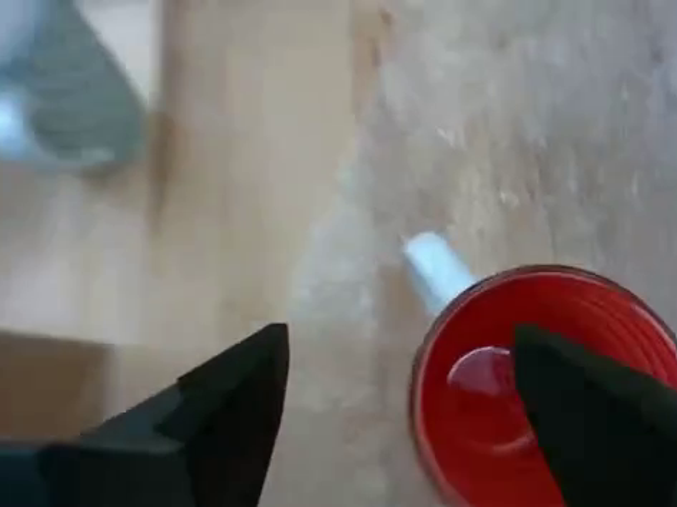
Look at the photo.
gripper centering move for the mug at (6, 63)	left: 16.6 centimeters and up: 6.8 centimeters
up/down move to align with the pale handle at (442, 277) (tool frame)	down: 4.5 centimeters
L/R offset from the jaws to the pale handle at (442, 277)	right: 3.8 centimeters
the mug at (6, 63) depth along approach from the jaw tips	12.3 centimeters
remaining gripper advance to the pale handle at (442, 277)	15.5 centimeters
